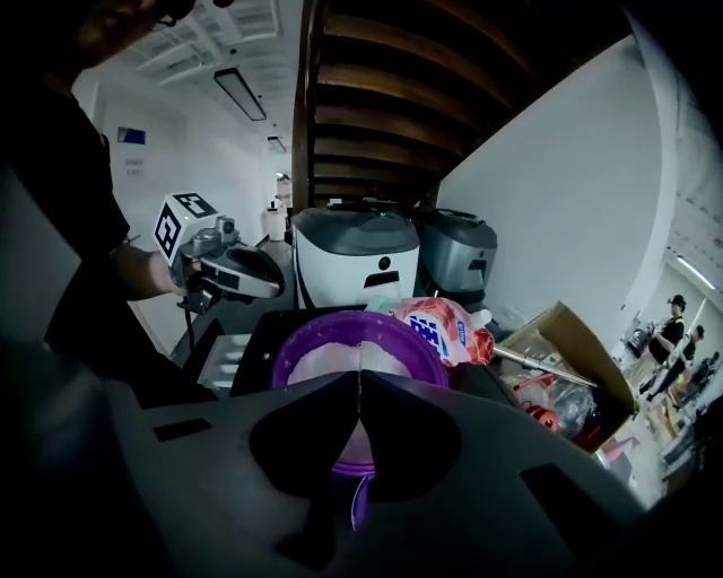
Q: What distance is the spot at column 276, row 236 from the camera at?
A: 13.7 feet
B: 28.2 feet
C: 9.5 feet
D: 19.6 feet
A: A
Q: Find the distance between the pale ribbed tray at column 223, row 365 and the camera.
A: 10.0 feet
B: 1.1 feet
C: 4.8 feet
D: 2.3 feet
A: B
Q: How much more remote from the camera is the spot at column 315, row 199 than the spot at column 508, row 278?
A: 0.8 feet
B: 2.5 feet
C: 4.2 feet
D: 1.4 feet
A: B
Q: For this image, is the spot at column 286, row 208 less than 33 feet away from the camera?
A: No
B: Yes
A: B
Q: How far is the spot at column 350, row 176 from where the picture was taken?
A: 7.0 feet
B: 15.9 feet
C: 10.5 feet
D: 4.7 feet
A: D
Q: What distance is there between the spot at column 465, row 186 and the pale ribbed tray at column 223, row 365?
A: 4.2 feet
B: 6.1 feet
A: B
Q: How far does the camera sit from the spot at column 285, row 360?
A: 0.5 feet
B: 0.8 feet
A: A
